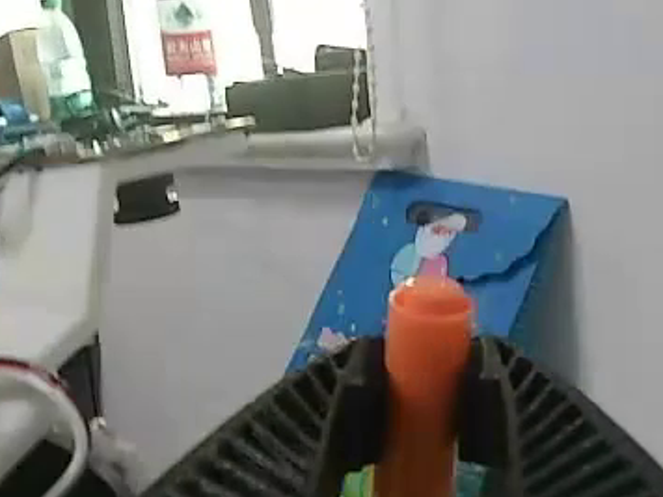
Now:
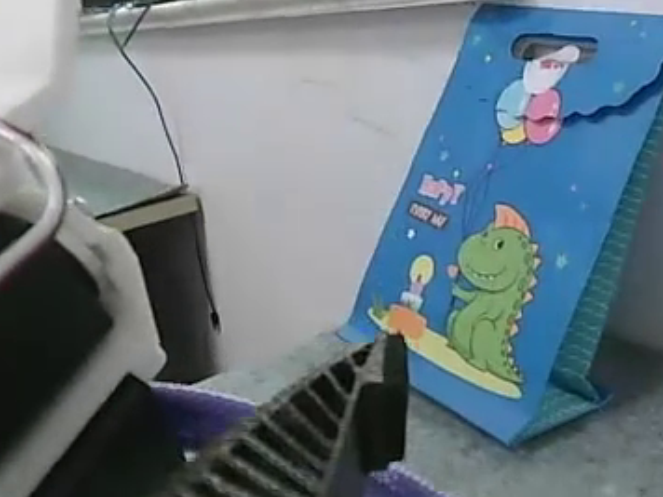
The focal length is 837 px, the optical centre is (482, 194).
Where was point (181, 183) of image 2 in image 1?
hidden
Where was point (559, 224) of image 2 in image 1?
hidden
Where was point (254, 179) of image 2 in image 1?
[155, 318]
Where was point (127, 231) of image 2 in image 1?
hidden
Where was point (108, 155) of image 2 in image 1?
hidden
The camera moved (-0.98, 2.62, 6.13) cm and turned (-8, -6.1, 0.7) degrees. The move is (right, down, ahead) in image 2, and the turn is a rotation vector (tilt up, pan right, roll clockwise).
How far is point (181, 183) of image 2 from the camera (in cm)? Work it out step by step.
Match in image 1: hidden, so can't triangulate
Depth ~ 122.8 cm
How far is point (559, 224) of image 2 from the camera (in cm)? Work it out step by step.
Match in image 1: hidden, so can't triangulate
Depth ~ 49.7 cm
